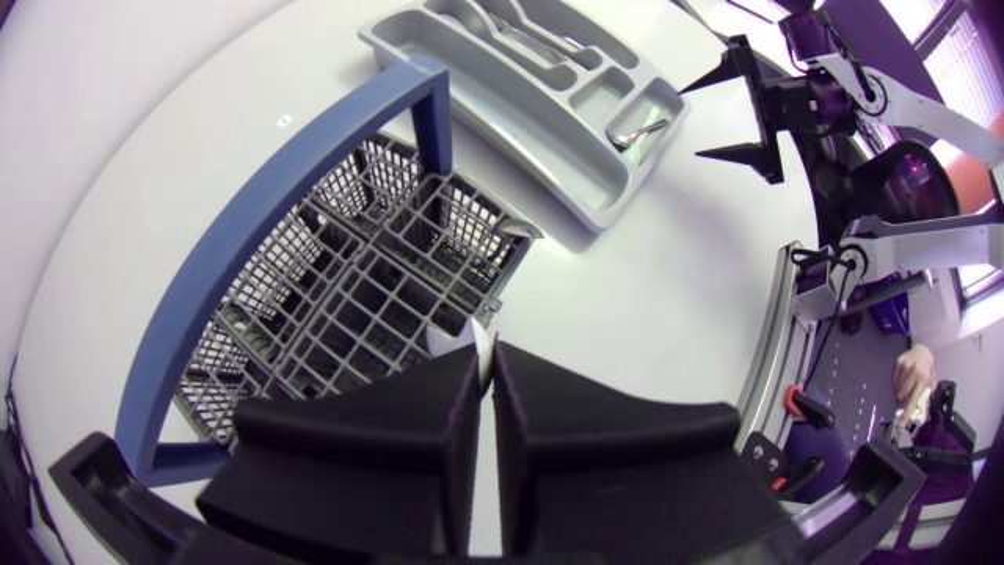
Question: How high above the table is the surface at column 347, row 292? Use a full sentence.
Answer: Relative to the table, the height of the surface at column 347, row 292 is 119 millimeters.

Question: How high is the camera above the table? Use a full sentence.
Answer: The camera is 301 millimeters above the table.

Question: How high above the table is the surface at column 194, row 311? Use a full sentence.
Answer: Relative to the table, the height of the surface at column 194, row 311 is 217 millimeters.

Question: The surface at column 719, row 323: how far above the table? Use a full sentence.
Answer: Relative to the table, the height of the surface at column 719, row 323 is 0 millimeters.

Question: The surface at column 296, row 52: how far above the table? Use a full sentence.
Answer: Measured up from the table, the surface at column 296, row 52 is at 0 millimeters.

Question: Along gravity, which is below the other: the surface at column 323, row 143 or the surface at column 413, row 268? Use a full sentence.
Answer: Of the surface at column 323, row 143 and the surface at column 413, row 268, the surface at column 413, row 268 is lower.

